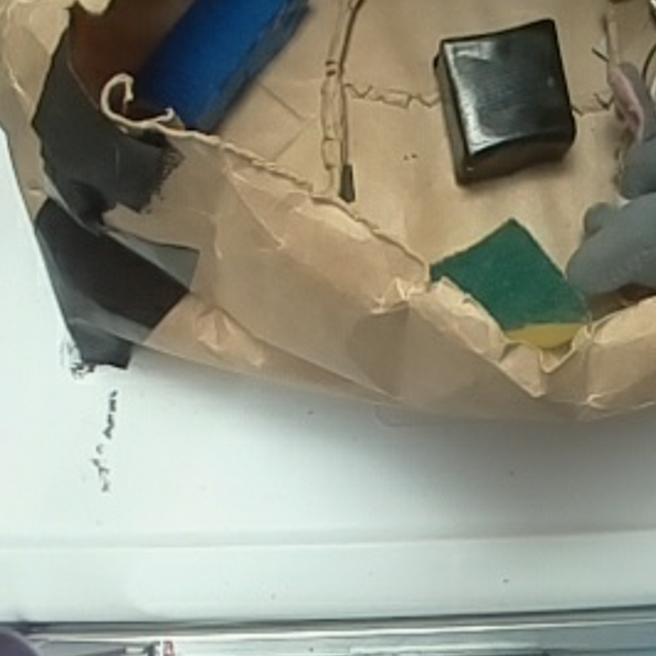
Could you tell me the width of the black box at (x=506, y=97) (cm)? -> Something like 4.3 cm.
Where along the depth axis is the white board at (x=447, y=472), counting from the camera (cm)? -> 29.0 cm from the camera.
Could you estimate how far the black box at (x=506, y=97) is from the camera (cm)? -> I'd say 28.3 cm.
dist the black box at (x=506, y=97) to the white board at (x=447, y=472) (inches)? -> About 5.2 in, straight-line.
